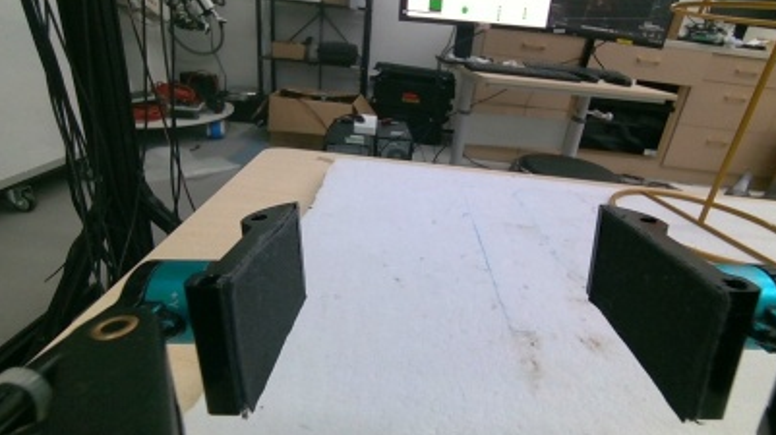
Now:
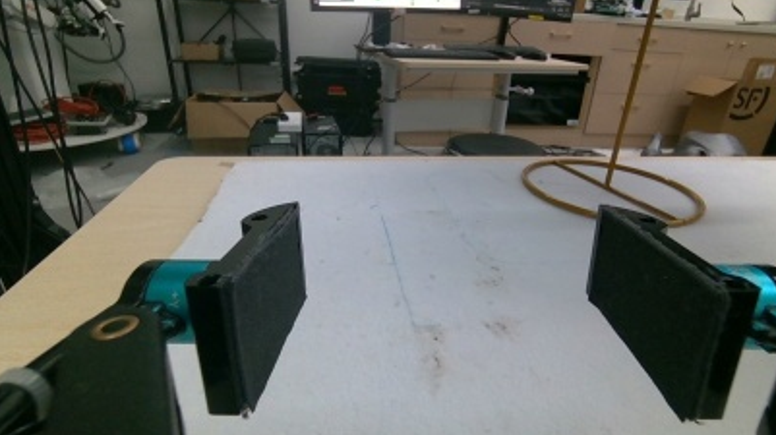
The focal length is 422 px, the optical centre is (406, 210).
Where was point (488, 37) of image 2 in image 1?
[570, 58]
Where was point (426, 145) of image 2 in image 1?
[492, 160]
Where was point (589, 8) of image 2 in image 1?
[682, 35]
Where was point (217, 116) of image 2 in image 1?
[297, 113]
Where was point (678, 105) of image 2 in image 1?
[774, 145]
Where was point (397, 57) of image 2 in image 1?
[477, 70]
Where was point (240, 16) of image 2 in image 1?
[328, 20]
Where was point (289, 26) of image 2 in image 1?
[372, 32]
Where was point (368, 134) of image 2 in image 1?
[438, 143]
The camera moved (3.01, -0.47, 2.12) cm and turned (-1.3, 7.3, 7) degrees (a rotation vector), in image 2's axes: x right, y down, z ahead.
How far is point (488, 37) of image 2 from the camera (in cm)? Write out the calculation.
In image 1: (570, 58)
Lens distortion: small
Corrected for the turn = (570, 58) rotated by (1.3, -7.3, -7) degrees = (493, 38)
Shift in x = 493 - 488 = 5 px, too small to triangulate
Estimated depth: about 254.2 cm
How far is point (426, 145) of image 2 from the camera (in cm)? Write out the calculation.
In image 1: (492, 160)
Lens distortion: small
Corrected for the turn = (492, 160) rotated by (1.3, -7.3, -7) degrees = (430, 144)
Shift in x = 430 - 426 = 4 px, too small to triangulate
Estimated depth: about 216.1 cm
